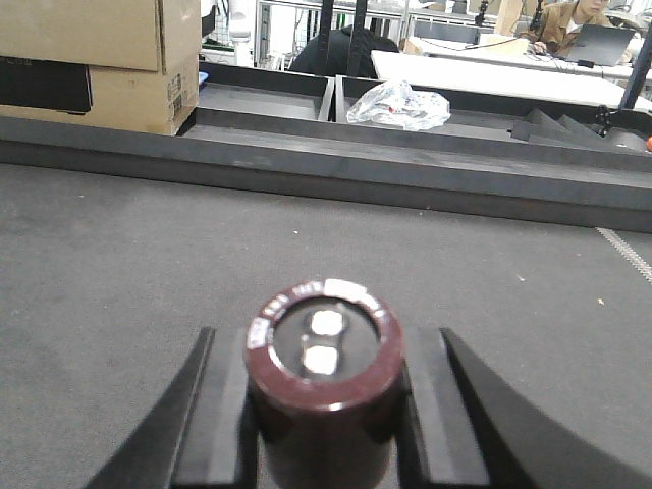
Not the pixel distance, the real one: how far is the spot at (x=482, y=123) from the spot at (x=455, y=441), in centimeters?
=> 160.9
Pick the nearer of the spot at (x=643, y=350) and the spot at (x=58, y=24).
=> spot at (x=643, y=350)
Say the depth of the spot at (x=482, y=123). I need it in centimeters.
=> 157.6
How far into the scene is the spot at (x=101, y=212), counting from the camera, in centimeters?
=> 68.2
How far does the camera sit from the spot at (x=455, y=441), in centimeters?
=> 8.2
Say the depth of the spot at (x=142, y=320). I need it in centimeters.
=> 50.5
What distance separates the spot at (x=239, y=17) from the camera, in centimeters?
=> 202.2
